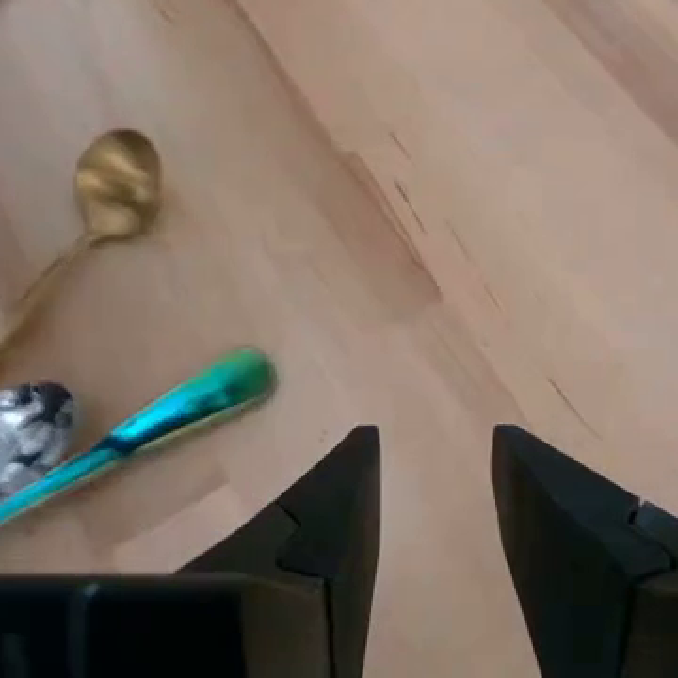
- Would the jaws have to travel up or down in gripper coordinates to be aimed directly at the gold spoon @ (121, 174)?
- Up
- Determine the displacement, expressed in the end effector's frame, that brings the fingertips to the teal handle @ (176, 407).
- 7.7 cm to the left; 3.1 cm down; 7.7 cm forward
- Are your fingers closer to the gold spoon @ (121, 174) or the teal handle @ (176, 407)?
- The teal handle
